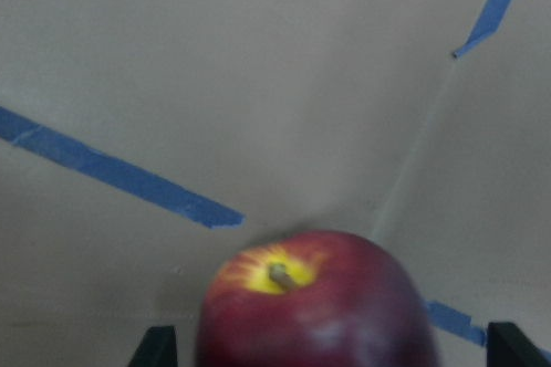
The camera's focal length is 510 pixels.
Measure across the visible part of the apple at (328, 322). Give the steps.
True size ≈ 8.5 cm
Edges: (199, 322), (428, 322)
Size in pixels = 428 - 199 = 229 px
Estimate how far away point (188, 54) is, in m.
0.187
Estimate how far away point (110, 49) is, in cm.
18.1
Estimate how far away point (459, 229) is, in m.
0.217
